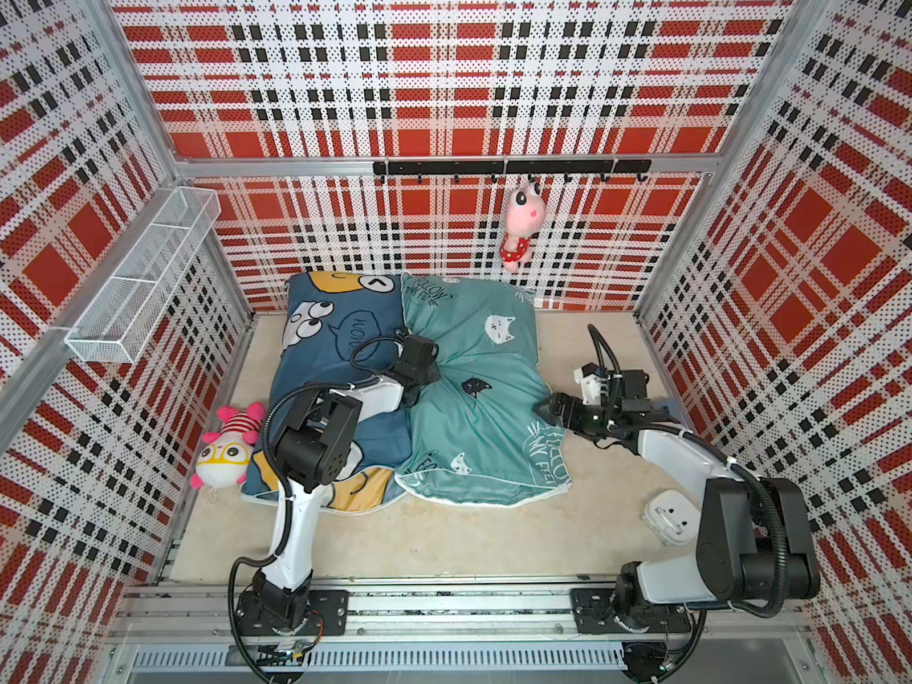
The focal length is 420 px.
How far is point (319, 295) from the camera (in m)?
1.07
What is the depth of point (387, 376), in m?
0.79
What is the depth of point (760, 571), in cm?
43.1
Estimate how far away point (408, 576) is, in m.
0.80
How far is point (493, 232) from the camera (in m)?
1.09
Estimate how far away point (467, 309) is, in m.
1.11
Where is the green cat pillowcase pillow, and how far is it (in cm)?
(480, 434), 90.8 cm
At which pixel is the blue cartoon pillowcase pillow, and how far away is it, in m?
(338, 327), 0.996 m
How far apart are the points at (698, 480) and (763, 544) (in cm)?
8.5
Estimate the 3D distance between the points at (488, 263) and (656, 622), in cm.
87.6
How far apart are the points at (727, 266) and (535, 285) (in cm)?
46.5
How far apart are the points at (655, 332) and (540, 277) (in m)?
0.38
